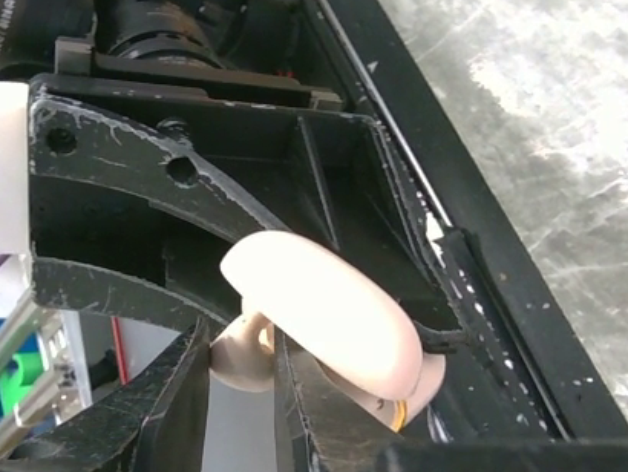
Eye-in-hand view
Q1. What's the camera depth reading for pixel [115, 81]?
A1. Approx. 6.5 in

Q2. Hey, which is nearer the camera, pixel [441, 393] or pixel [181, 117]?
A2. Pixel [181, 117]

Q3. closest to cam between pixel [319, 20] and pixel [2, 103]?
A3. Pixel [2, 103]

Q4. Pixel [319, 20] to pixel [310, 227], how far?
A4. Approx. 14.5 in

